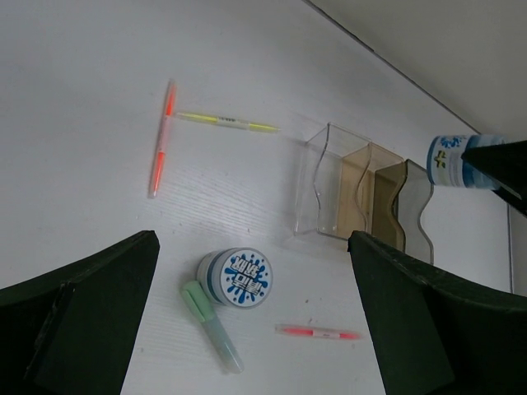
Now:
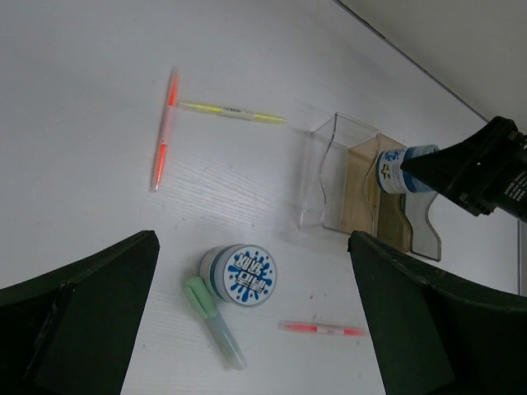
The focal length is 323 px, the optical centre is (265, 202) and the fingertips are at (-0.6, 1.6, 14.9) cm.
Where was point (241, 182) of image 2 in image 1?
[237, 188]
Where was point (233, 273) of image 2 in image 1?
[229, 275]
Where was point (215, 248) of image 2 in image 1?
[211, 253]
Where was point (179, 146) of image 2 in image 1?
[176, 155]
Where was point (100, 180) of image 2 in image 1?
[99, 187]
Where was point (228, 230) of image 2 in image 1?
[224, 235]
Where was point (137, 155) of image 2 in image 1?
[136, 163]
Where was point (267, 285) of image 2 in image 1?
[263, 287]
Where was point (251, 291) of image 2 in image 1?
[247, 293]
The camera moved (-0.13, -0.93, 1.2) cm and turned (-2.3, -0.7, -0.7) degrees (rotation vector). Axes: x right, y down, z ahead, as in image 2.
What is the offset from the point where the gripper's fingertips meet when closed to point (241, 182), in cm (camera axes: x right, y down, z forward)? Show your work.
Same point in image 1: (237, 188)
Lens distortion: small
With the camera's turn undone = (237, 188) rotated by (2.3, 0.7, 0.7) degrees = (241, 175)
Disparity in y = 175 − 182 = -7 px, too small to triangulate
Depth ≈ 41.4 cm
Right of the camera = (x − centre x) × depth ÷ focal length = (241 − 265) × 41.4 ÷ 323 = -3.1 cm
Down from the camera = (y − centre y) × depth ÷ focal length = (182 − 202) × 41.4 ÷ 323 = -2.6 cm
From the fingertips = (right, down, depth) − fingertips = (-3.1, -2.6, 41.4) − (-0.6, 1.6, 14.9) = (-2.5, -4.2, 26.5) cm
Between the fingers? no
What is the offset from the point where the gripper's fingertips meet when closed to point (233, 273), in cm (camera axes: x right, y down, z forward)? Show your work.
Same point in image 1: (229, 275)
Lens distortion: small
With the camera's turn undone = (229, 275) rotated by (2.3, 0.7, 0.7) degrees = (232, 261)
Disparity in y = 261 − 273 = -12 px
Pixels from centre = 261 − 202 = 59 px
Depth = (focal length × move down − pixels from centre × move ahead) ÷ disparity = (323 × (-0.93) − 59 × 1.2) ÷ (-12) = (-300.39 − 70.8) ÷ (-12) = -371.19 ÷ (-12) = 30.9 cm
Right of the camera = (x − centre x) × depth ÷ focal length = (233 − 265) × 30.9 ÷ 323 = -3.1 cm
Down from the camera = (y − centre y) × depth ÷ focal length = (273 − 202) × 30.9 ÷ 323 = 6.8 cm
From the fingertips = (right, down, depth) − fingertips = (-3.1, 6.8, 30.9) − (-0.6, 1.6, 14.9) = (-2.5, 5.2, 16.0) cm
Between the fingers? no
